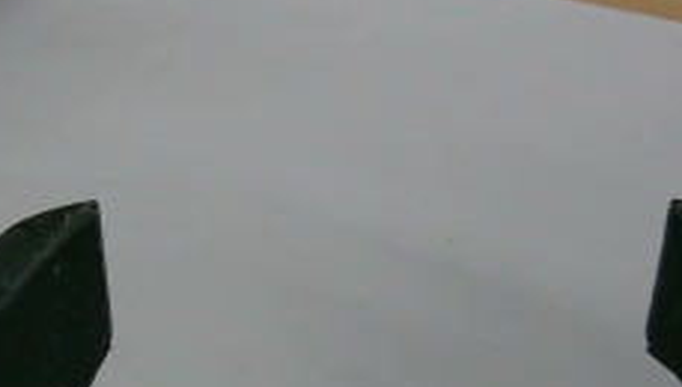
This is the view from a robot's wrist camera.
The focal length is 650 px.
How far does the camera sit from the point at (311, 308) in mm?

240 mm

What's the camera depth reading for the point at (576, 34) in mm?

372 mm

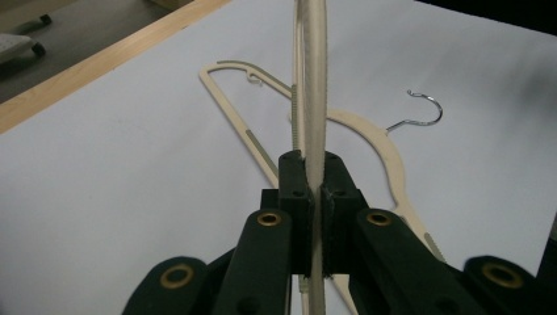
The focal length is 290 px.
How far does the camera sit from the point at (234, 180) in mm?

273 mm

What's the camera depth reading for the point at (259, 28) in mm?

427 mm

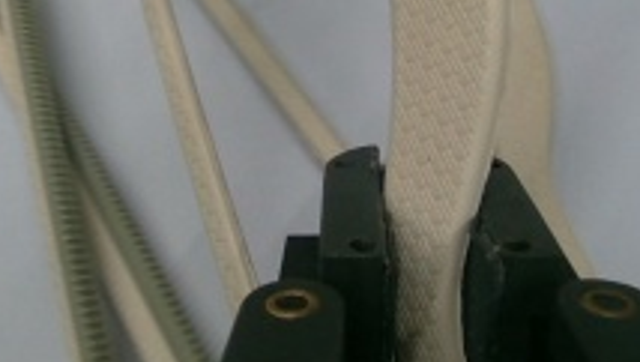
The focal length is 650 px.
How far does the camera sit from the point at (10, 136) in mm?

178 mm

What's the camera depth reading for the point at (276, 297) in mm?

72 mm

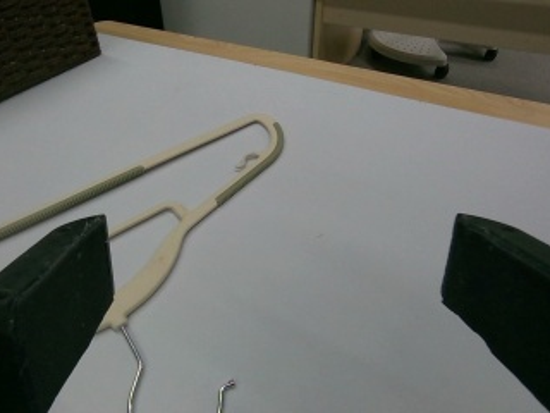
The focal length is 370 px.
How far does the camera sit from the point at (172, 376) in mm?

188 mm

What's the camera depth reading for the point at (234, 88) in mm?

418 mm

